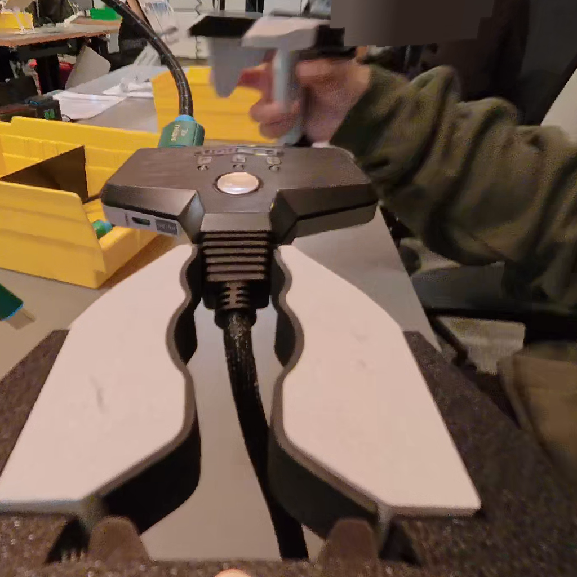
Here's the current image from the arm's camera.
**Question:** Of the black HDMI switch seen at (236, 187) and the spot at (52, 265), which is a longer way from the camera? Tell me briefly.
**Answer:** It would be the spot at (52, 265).

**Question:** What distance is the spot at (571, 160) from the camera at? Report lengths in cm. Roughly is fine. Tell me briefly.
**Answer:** It's roughly 40 centimeters from the lens.

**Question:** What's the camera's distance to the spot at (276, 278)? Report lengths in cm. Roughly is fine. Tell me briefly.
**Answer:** It's roughly 12 centimeters from the lens.

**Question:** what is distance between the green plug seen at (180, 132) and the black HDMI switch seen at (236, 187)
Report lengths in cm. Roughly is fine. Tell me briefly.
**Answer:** Approximately 6 centimeters.

